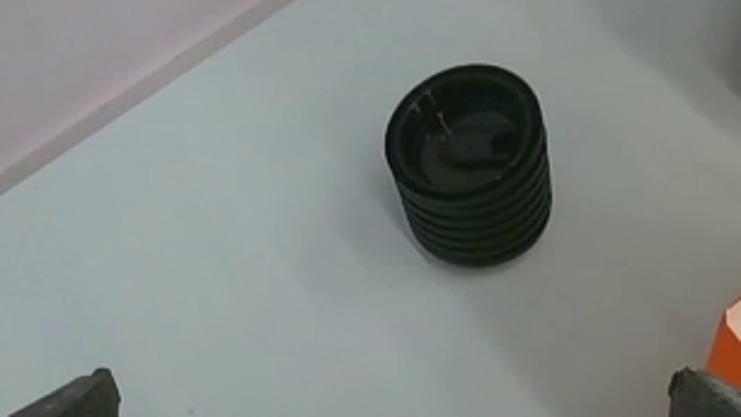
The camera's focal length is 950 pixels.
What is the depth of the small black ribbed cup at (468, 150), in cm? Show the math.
Actual size ≈ 11.6 cm
Edge pixels: (443, 72), (505, 261)
Apparent size = √((505 − 443)² + (261 − 72)²) = 199 px
Depth = focal length × actual size ÷ apparent size = 950 × 11.6 ÷ 199 = 55.4 cm
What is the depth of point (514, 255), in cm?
57.4
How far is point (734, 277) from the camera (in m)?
0.552
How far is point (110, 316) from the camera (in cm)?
62.3
